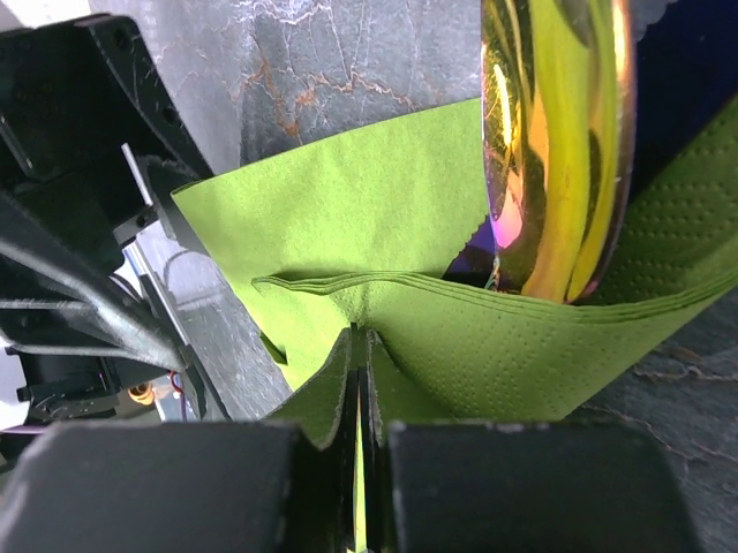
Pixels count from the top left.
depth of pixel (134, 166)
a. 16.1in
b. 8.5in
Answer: b
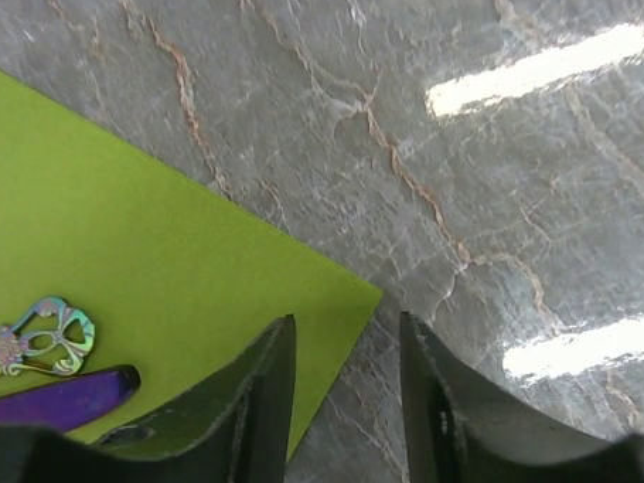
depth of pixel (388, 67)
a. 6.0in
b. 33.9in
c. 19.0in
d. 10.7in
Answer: a
